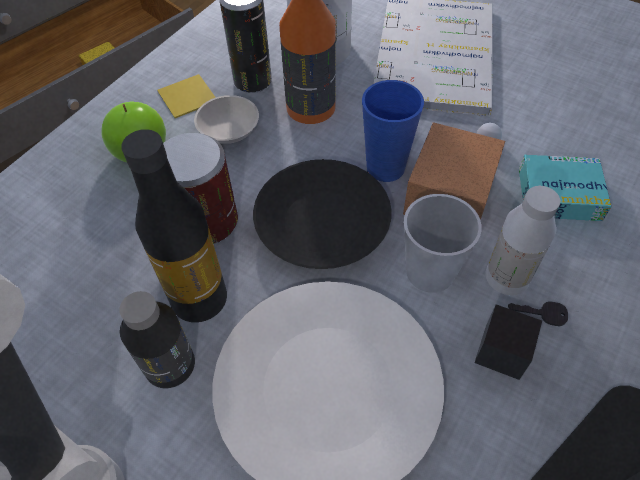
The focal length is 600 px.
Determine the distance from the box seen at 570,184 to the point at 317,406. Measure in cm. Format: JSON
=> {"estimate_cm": 37.9}
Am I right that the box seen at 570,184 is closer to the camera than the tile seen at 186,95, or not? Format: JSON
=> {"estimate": true}
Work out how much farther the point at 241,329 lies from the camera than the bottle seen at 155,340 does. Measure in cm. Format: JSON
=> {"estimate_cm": 8.5}
